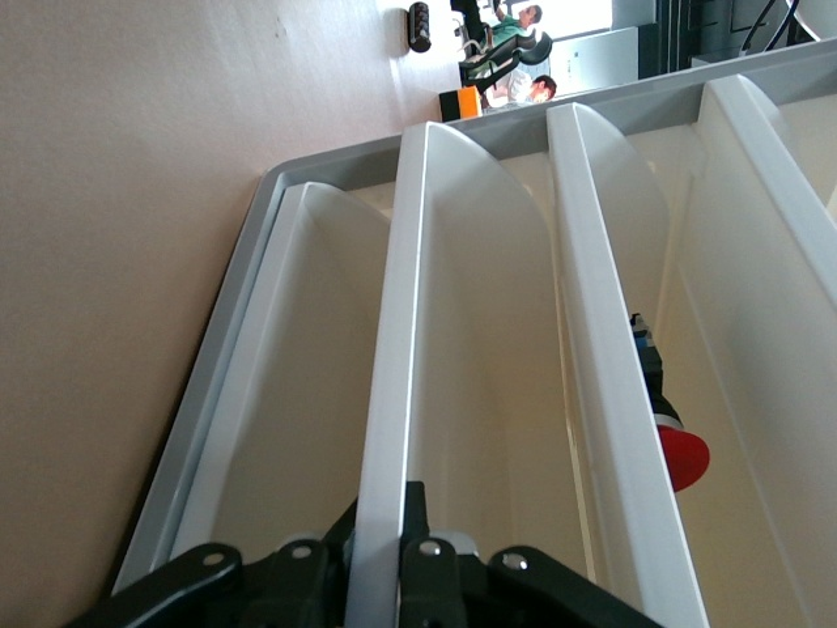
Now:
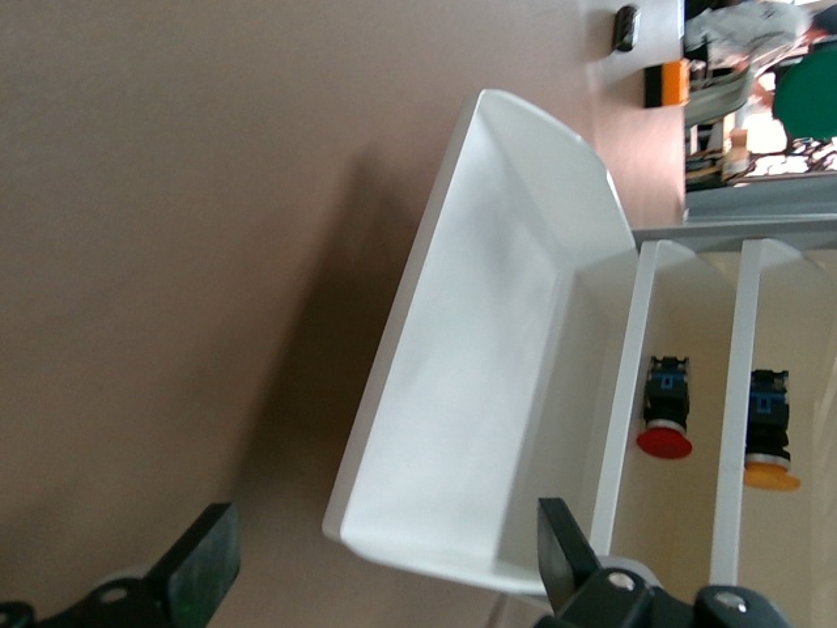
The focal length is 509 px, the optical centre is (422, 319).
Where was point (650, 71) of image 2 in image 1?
[448, 95]
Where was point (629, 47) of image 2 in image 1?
[426, 46]
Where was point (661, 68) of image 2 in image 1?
[456, 93]
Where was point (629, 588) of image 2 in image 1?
on the gripper
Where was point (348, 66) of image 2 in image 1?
out of view
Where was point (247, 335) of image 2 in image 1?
out of view
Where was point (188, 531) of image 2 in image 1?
on the gripper
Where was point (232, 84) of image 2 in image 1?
out of view
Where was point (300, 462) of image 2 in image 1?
out of view
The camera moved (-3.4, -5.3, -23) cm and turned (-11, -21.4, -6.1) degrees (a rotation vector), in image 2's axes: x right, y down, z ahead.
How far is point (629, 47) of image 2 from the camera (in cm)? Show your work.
Match in image 1: (426, 46)
Lens distortion: small
Corrected for the turn = (426, 46) rotated by (11, 21.4, 6.1) degrees = (686, -119)
Parallax in y = -119 − 47 = -166 px
Pixels from centre = -119 − 319 = -438 px
Depth = (focal length × move down − pixels from centre × move ahead) ÷ parallax = (509 × (-5.3) − (-438) × (-23)) ÷ (-166) = (-2697.7 − 10074) ÷ (-166) = -12771.7 ÷ (-166) = 76.9 cm
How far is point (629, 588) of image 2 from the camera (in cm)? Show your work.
Match in image 1: it moves with the camera, so can't triangulate
Depth ≈ 10.1 cm
